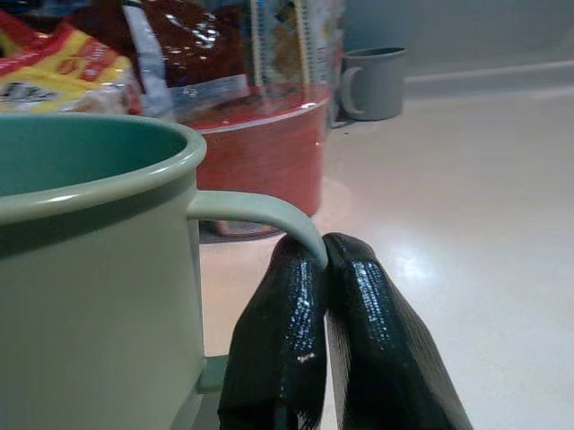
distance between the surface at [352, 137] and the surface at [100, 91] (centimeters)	29
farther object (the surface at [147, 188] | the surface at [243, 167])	surface at [243, 167]
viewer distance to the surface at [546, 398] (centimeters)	13
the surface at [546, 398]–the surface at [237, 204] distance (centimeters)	14
